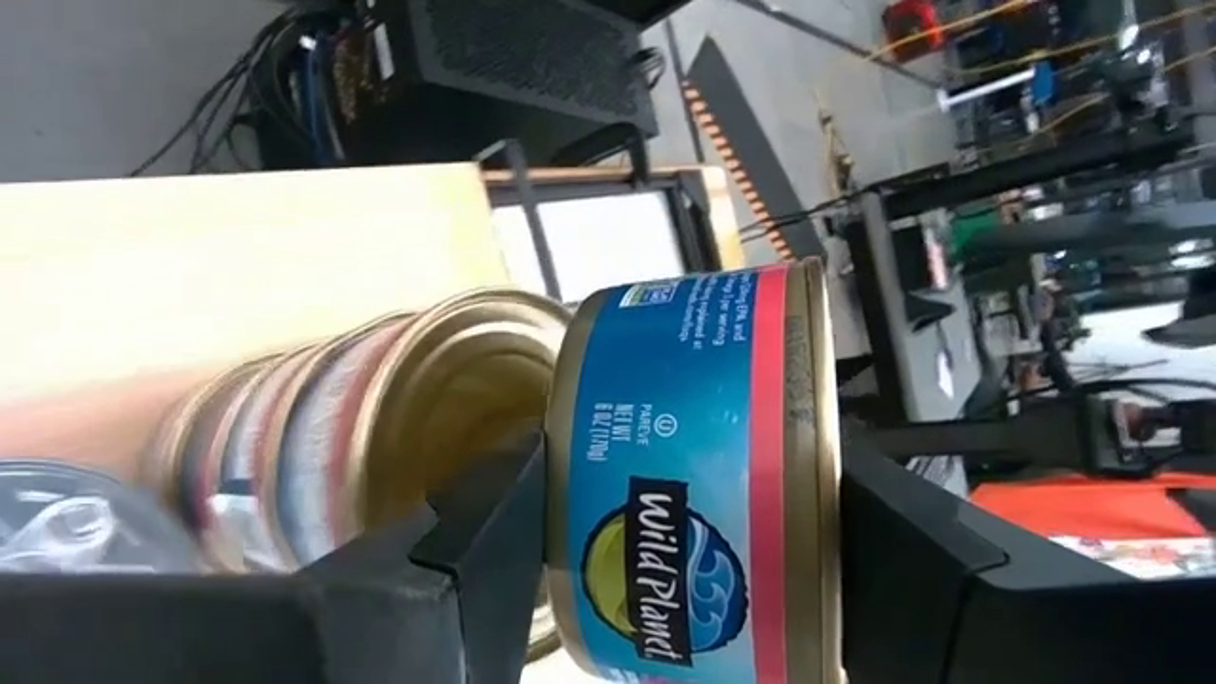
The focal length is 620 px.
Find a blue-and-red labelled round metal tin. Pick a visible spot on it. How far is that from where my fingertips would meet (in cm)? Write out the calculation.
Where the fingertips would meet: at (669, 456), depth ~ 11.0 cm
Blue-and-red labelled round metal tin: at (690, 420), depth ~ 8.6 cm
Ahead = object depth - fingertip depth = 8.6 - 11.0 = -2.4 cm
Right of the fingertips ~ 0.1 cm
Down from the fingertips ~ -0.9 cm
Total distance = sqrt(ahead**2 + right**2 + down**2) = sqrt((-2.4)**2 + 0.1**2 + (-0.9)**2) = 2.6 cm
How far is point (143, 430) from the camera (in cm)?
22.2
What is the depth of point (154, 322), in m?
0.229
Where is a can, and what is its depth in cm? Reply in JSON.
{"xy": [82, 523], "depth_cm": 15.8}
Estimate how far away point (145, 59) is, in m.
1.143
